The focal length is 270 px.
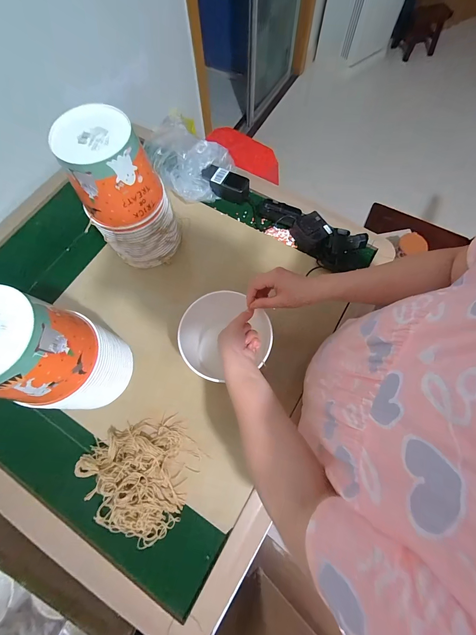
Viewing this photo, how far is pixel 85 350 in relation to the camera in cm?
41.9

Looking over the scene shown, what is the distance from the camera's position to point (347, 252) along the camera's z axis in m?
0.676

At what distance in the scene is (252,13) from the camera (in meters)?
1.781

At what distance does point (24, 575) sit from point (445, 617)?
2.495 ft

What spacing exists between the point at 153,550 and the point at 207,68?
2.755m

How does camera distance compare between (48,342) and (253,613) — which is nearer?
(48,342)

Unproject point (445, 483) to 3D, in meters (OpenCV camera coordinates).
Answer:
(0.129, 0.103, 0.167)

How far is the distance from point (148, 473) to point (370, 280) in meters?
0.507

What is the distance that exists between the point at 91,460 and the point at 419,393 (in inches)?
22.11

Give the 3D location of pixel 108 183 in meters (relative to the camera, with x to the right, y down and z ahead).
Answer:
(-0.212, -0.220, 0.439)

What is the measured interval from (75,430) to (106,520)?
17.9cm

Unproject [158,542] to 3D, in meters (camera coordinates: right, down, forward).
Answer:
(-0.143, 0.404, 0.480)

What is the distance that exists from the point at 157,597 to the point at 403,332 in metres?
0.576

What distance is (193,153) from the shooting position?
0.703 metres

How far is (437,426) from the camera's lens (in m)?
0.196

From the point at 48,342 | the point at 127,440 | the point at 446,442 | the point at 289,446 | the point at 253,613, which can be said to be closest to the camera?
the point at 446,442

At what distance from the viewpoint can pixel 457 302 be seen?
0.251m

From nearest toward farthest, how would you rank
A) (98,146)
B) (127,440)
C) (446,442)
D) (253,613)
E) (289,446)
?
(446,442)
(289,446)
(98,146)
(127,440)
(253,613)

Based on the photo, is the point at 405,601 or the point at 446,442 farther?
the point at 446,442

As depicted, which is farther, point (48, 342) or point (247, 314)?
point (247, 314)

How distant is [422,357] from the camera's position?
0.810 feet

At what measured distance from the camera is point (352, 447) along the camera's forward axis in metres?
0.246

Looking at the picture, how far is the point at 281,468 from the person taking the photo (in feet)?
0.958
